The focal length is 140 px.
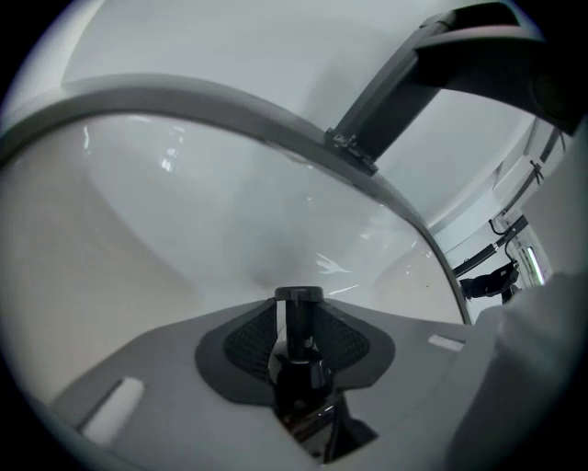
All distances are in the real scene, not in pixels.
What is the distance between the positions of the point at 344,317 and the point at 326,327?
1.8cm

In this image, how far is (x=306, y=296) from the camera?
98 millimetres

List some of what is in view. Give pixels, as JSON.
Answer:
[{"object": "black cap", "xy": [299, 368]}]

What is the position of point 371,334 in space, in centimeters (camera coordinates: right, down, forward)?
(3.9, 5.0, 5.5)

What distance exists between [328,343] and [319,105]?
22.7 cm

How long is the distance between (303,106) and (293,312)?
0.676ft

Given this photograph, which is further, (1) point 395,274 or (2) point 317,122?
(1) point 395,274

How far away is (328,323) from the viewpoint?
0.082m

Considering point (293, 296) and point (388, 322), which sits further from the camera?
point (293, 296)

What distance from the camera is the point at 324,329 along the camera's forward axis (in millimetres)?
85

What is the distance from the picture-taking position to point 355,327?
6.2 cm

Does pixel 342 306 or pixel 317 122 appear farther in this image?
pixel 317 122

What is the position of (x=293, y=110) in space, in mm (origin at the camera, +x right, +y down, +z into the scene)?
(-1, -138, 126)

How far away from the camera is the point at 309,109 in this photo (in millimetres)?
127

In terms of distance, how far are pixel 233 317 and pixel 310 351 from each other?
7.0cm

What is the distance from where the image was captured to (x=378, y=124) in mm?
83

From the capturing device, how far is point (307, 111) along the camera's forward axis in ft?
0.424

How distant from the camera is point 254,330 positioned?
0.250 ft
